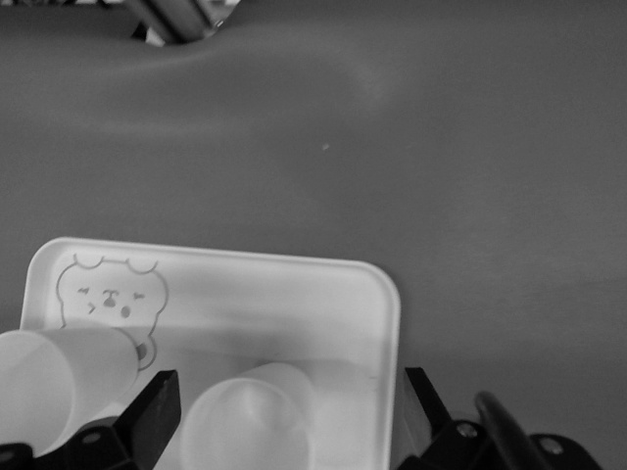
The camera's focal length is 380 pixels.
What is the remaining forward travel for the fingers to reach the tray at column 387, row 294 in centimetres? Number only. 11.6
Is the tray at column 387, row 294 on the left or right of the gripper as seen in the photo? right
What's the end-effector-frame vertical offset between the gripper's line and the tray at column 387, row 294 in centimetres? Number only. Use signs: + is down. -0.4
